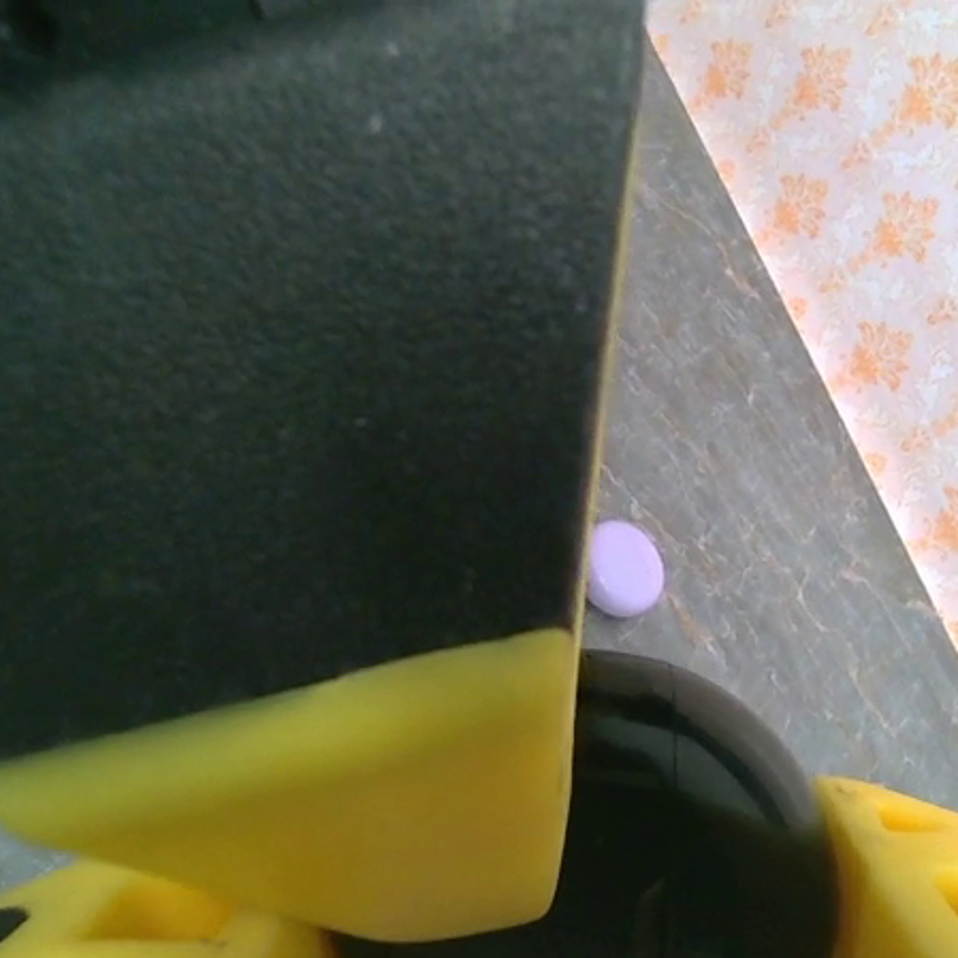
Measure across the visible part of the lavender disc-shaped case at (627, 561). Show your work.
True span ≈ 4.8 cm
Endpoints: (624, 618), (629, 524)
Span in pixels = √((629 - 624)² + (618 - 524)²) = 94 px
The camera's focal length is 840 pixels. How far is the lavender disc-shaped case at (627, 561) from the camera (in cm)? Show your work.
Depth = focal length · true span / span in pixels = 840 · 4.8 / 94 = 42.9 cm
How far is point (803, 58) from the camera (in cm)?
65.8
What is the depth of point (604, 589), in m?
0.398
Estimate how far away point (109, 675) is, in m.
0.047
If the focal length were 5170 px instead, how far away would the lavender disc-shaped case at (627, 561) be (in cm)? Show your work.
Depth = focal length · true span / span in pixels = 5170 · 4.8 / 94 = 264.0 cm
